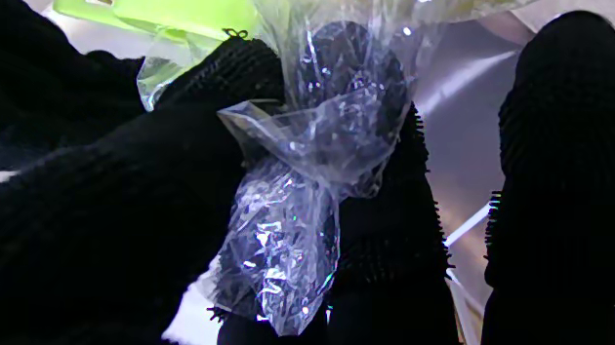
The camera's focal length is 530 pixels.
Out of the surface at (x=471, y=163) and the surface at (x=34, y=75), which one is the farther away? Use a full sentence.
Of the surface at (x=471, y=163) and the surface at (x=34, y=75), the one with the larger depth is the surface at (x=471, y=163).
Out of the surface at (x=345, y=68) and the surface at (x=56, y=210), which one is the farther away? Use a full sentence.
Of the surface at (x=345, y=68) and the surface at (x=56, y=210), the one with the larger depth is the surface at (x=345, y=68).
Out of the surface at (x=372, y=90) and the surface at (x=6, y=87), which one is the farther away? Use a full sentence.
Of the surface at (x=372, y=90) and the surface at (x=6, y=87), the one with the larger depth is the surface at (x=6, y=87).
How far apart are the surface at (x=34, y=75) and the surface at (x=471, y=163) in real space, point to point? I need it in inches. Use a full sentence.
Between the surface at (x=34, y=75) and the surface at (x=471, y=163), the distance is 15.2 inches.
